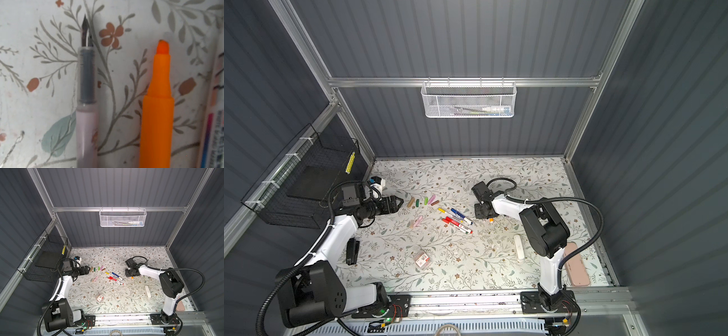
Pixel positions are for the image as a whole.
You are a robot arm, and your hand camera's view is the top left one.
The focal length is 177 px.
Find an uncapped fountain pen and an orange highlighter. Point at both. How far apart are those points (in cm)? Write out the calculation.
Uncapped fountain pen: pixel (87, 108), depth ≈ 9.3 cm
Orange highlighter: pixel (155, 122), depth ≈ 8.6 cm
Gap across the image ≈ 3.4 cm
Depth gap = 9.3 - 8.6 = 0.7 cm
Straight-line distance = √(gap across the image² + depth gap²) = √(3.4² + 0.7²) = 3.5 cm
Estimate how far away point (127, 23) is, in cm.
9.5
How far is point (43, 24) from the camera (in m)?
0.099
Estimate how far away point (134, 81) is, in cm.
9.7
